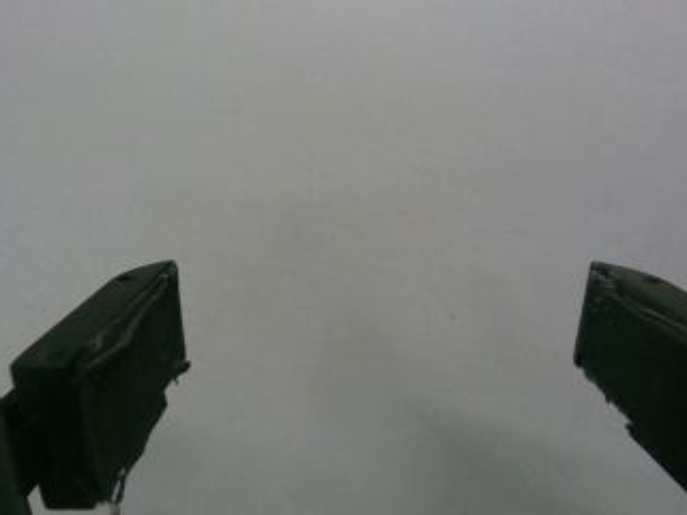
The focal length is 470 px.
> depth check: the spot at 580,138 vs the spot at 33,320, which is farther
The spot at 580,138
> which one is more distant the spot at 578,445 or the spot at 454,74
The spot at 454,74
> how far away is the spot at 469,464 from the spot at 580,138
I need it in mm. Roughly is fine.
149 millimetres
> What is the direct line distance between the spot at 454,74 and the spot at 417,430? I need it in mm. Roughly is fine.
173 millimetres
